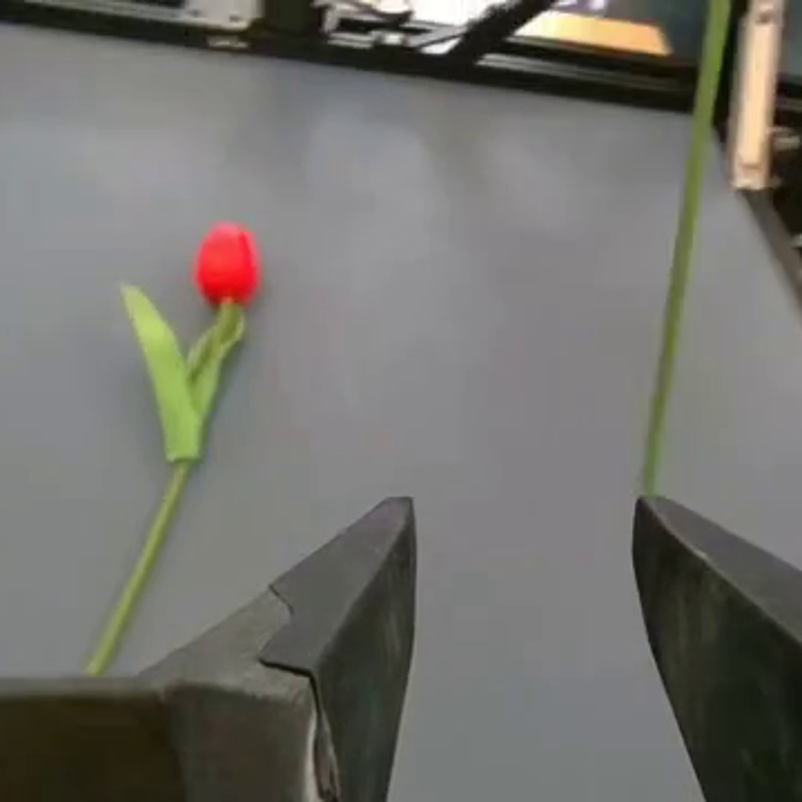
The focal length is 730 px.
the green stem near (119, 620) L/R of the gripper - Left.
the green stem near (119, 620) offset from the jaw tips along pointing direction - 0.13 m.
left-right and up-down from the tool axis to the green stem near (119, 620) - 0.14 m to the left, 0.11 m down.
